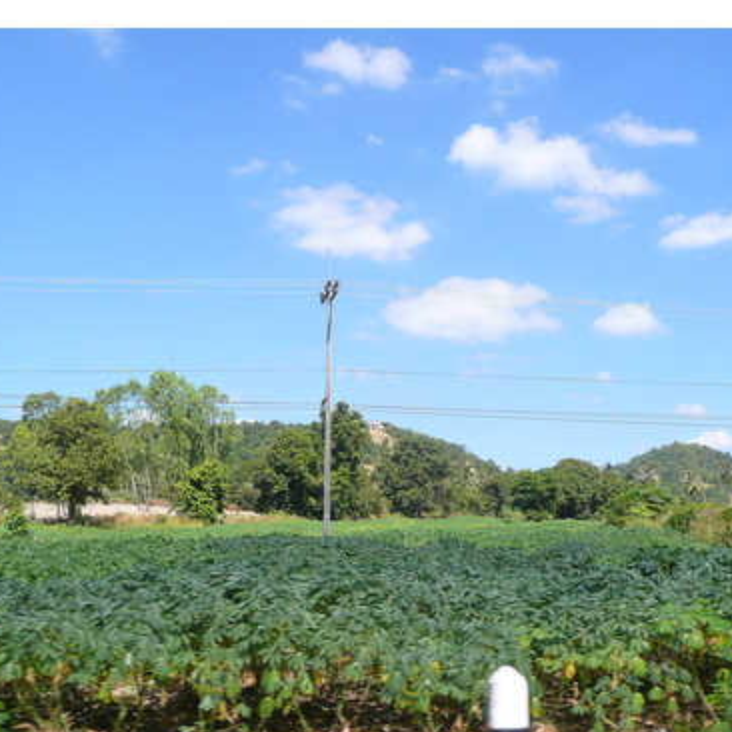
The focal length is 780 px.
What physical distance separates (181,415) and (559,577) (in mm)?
52071

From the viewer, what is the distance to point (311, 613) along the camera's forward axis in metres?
4.31

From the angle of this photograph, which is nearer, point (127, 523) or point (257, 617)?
point (257, 617)

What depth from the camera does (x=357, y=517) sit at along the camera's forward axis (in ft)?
190

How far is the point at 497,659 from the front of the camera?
12.3 feet

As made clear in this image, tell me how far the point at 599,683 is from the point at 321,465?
173ft

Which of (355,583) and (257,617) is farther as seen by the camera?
(355,583)

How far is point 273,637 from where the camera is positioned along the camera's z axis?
4153 millimetres

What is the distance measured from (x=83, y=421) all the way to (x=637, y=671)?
50478 millimetres

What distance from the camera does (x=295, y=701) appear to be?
399cm

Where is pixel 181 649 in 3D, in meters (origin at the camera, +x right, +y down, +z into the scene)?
(-0.96, 1.49, 4.10)

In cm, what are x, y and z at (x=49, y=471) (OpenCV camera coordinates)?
(-1920, 652, 4937)

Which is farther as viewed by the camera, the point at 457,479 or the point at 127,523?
the point at 457,479

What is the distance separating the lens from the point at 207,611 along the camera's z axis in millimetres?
4277

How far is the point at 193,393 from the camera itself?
57301 millimetres

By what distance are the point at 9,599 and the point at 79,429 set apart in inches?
1906

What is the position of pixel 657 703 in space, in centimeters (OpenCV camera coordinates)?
(192, 223, 486)

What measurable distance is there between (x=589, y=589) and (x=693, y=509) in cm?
2888

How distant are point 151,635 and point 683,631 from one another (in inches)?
114

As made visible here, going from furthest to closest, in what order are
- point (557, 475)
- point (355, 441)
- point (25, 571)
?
1. point (557, 475)
2. point (355, 441)
3. point (25, 571)

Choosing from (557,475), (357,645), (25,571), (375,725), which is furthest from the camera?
(557,475)

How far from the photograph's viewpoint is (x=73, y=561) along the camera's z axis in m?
12.7

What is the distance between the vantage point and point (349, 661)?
425 centimetres
